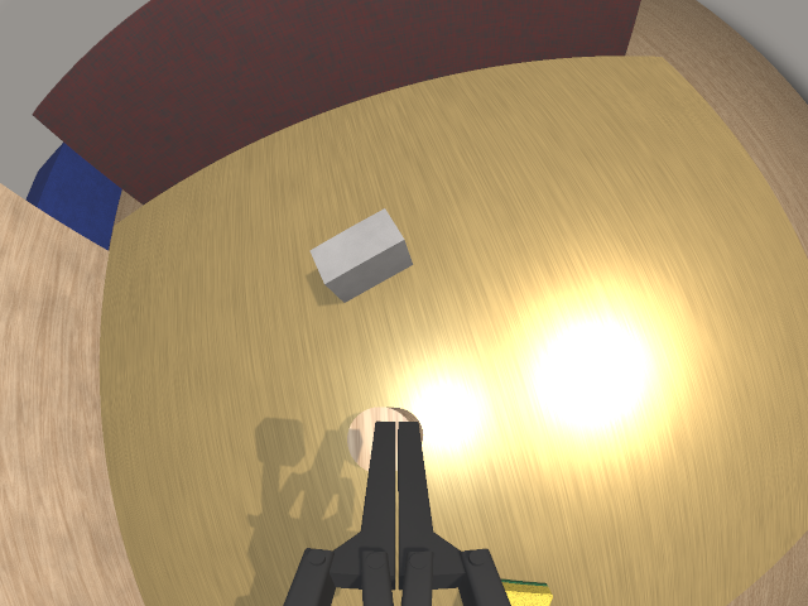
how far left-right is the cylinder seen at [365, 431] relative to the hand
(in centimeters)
Left: 2.3 cm
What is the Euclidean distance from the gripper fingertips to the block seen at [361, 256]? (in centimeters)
17.3 cm
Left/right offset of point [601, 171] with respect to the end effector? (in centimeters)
Right: 22.6 cm
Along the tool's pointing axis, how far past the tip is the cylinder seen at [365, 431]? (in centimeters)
7.8 cm
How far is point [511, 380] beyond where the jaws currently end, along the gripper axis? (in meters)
0.126 m
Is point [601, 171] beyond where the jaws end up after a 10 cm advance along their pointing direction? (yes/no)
Yes
